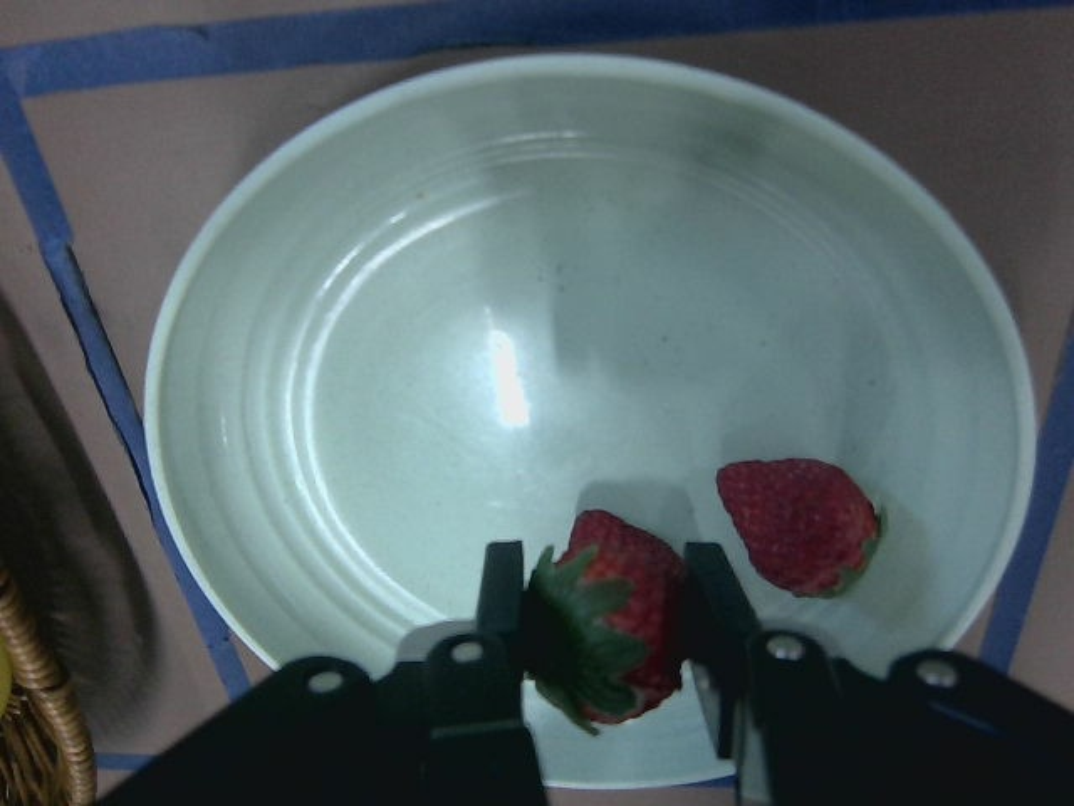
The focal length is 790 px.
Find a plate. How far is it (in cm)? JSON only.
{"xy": [334, 420], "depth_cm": 19.4}
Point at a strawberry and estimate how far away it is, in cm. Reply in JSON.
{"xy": [618, 625], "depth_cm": 12.9}
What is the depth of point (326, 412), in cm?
19.3
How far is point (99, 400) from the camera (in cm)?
20.7
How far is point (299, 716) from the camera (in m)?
0.10
